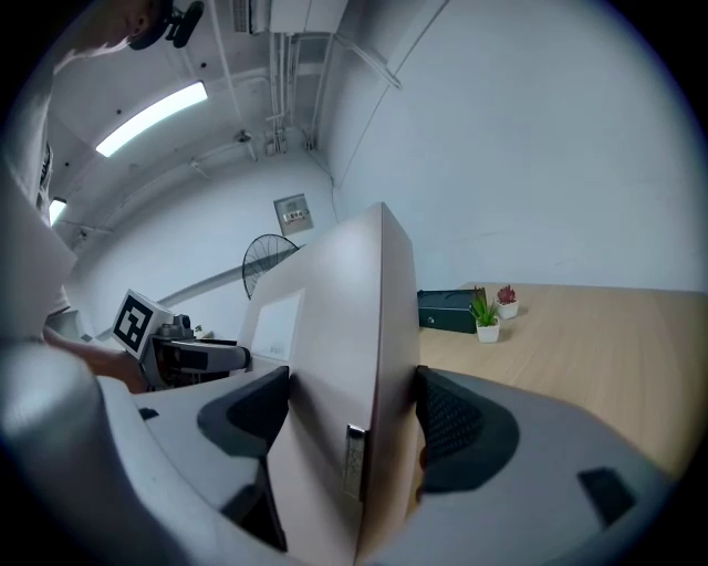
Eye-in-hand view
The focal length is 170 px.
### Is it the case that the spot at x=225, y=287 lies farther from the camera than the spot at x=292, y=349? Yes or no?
yes

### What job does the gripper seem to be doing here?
Opening or closing a cabinet door.

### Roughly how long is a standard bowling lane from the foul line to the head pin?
It is about 18 metres, or 60 feet, long.

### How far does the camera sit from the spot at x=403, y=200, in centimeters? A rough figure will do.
113 centimeters

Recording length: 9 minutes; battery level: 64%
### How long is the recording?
9 minutes

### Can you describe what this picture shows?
A fisheye view from a gripper shows a pale door panel between its dark-padded fingers, with a wooden surface holding small potted plants and a dark box beside a plain wall.

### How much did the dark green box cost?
I can't tell from the photo.

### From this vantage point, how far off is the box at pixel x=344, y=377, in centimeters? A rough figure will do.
7 centimeters

